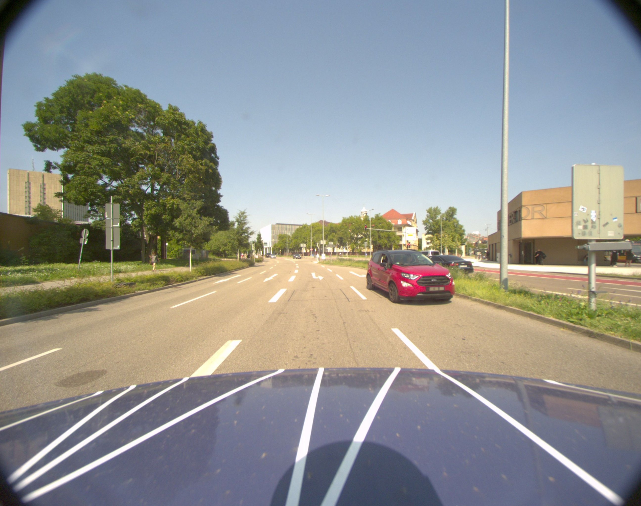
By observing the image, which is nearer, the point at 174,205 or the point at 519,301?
the point at 519,301

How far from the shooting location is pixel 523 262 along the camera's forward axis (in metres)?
24.6

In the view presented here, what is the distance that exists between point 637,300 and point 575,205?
252 inches

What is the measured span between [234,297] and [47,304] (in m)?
5.23

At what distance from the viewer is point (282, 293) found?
380 inches

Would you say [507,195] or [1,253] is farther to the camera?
[1,253]

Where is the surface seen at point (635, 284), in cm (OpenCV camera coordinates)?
(1474, 138, 1058)

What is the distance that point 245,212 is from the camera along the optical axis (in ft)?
88.3

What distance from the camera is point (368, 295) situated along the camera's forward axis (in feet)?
28.3

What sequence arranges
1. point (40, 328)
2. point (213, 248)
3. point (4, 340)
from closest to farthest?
point (4, 340) < point (40, 328) < point (213, 248)

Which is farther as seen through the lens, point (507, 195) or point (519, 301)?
point (507, 195)

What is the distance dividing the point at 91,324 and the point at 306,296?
6.10 meters

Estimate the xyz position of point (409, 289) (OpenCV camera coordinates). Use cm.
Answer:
(245, 95, 631)

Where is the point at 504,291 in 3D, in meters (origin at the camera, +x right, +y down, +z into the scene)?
(5.65, 1.12, 6.97)

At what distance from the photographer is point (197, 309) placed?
7.31 metres

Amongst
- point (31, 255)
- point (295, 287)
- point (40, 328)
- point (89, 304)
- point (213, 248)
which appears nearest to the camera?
point (40, 328)

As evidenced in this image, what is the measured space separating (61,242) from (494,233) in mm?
56359

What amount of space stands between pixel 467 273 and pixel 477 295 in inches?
197

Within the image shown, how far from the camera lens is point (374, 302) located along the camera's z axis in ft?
24.7

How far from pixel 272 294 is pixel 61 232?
29768 millimetres

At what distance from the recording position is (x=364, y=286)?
11.1 meters

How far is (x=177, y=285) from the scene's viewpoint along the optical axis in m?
12.6

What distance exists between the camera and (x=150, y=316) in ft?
21.4
